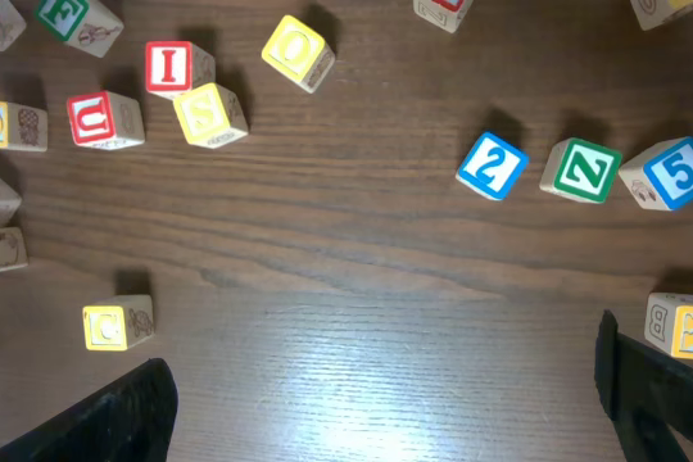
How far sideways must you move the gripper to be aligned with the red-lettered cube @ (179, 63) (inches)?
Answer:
left by 4.7 inches
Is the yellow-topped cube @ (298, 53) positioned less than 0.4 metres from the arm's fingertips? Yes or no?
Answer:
yes
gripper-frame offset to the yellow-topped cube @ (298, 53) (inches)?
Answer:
left by 1.8 inches, up by 2.5 inches, forward by 7.6 inches
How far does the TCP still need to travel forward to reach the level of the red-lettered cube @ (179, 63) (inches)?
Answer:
around 7.8 inches
